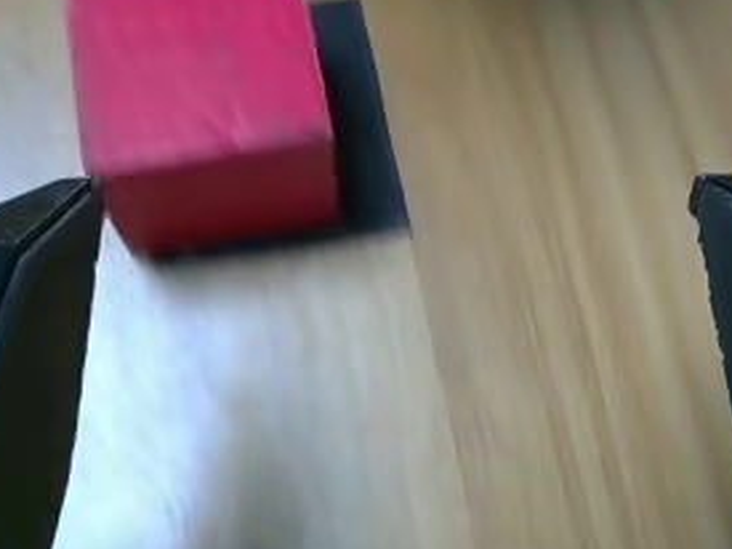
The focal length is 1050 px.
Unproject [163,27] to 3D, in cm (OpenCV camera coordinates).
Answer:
(-3.2, -4.0, 16.4)

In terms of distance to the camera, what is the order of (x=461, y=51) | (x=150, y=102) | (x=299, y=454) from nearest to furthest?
(x=150, y=102) < (x=299, y=454) < (x=461, y=51)

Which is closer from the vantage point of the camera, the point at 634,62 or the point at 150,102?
the point at 150,102

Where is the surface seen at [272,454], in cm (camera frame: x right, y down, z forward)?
(-1.6, 3.0, 18.2)

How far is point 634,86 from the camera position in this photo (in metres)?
0.21

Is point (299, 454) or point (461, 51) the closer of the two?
point (299, 454)

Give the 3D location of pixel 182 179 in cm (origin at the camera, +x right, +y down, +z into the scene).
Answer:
(-2.9, -1.5, 16.6)

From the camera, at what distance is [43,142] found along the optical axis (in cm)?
19.8

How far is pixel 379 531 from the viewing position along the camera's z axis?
0.583ft

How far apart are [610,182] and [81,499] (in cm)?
11.1

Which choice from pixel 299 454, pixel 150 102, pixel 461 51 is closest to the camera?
pixel 150 102

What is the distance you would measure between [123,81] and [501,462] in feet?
0.29

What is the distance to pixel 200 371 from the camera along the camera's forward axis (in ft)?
0.61

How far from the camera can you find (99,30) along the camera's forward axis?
0.537 feet

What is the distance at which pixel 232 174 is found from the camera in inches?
6.58

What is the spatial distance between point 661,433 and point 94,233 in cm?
10.9

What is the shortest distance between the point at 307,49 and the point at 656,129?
76 mm

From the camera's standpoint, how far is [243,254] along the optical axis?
193 millimetres

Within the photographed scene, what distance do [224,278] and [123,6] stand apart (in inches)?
2.08

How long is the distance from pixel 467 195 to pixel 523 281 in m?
0.02

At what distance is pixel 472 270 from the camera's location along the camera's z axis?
193 millimetres

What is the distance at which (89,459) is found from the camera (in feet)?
0.59

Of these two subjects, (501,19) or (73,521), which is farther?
(501,19)
